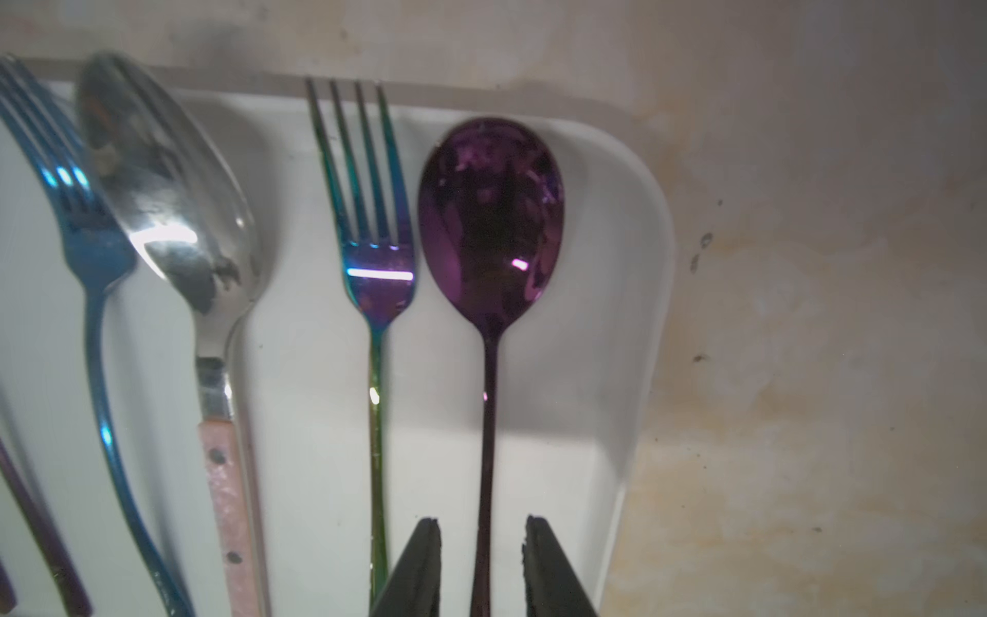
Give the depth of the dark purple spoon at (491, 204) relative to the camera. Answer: About 3.5 inches.
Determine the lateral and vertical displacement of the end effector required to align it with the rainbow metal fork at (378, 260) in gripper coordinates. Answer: Left 1.3 inches and up 2.2 inches.
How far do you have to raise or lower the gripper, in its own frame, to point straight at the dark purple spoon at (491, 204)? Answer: Up 2.8 inches.
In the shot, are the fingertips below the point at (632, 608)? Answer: No.
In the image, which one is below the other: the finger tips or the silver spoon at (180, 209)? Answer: The finger tips.
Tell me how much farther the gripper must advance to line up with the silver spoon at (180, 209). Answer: About 1.0 inches.
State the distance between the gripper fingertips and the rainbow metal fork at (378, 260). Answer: About 2.9 inches.
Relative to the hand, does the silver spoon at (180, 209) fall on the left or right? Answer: Left.
